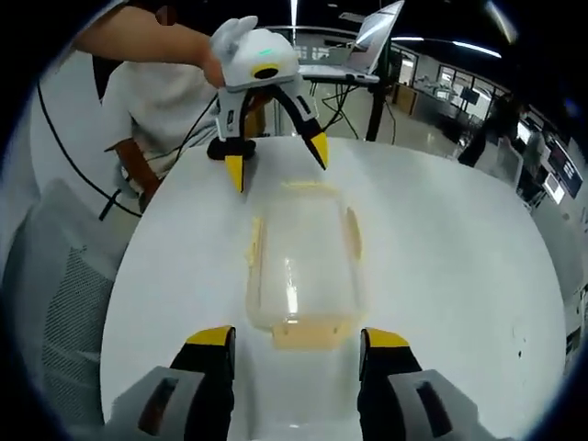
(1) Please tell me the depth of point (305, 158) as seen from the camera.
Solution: About 322 mm from the camera.
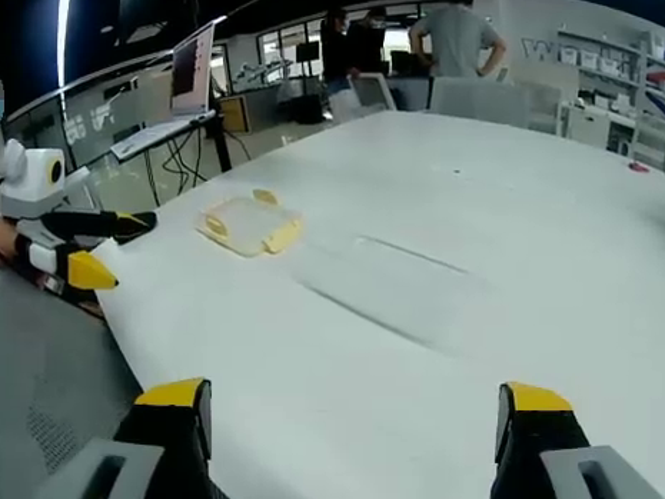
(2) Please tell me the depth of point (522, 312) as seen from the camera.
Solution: About 243 mm from the camera.
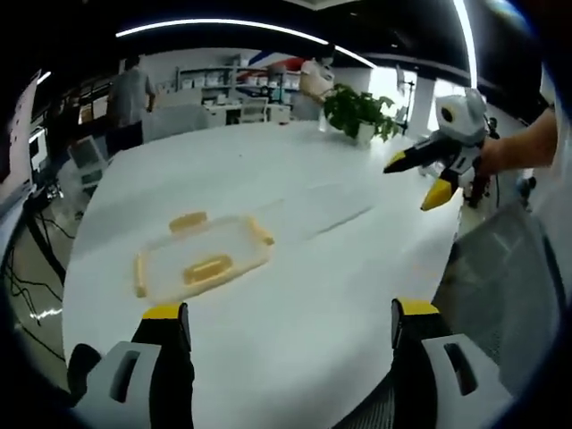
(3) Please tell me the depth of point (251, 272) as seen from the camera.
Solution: About 226 mm from the camera.
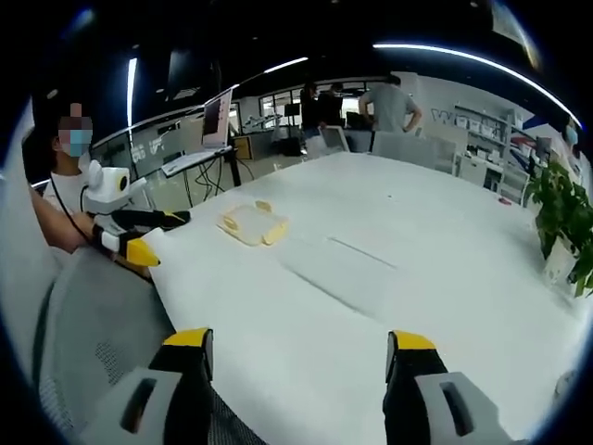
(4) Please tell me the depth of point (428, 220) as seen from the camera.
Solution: About 395 mm from the camera.
